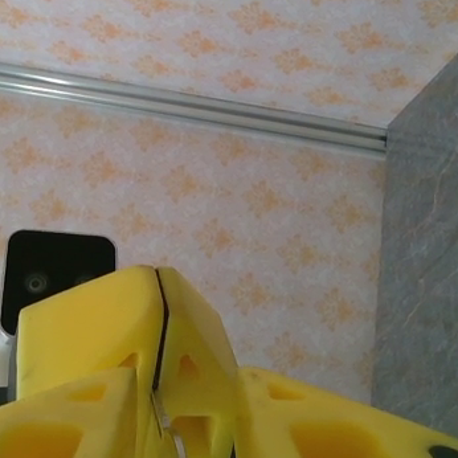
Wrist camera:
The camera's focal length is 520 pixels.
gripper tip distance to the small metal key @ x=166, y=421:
0.010 m
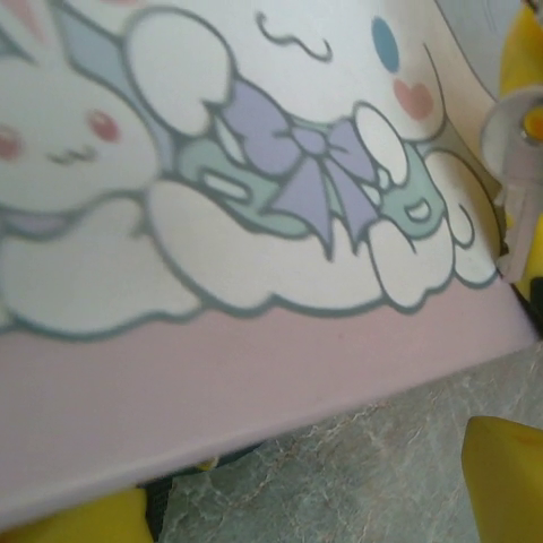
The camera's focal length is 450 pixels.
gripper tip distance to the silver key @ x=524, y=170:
0.066 m
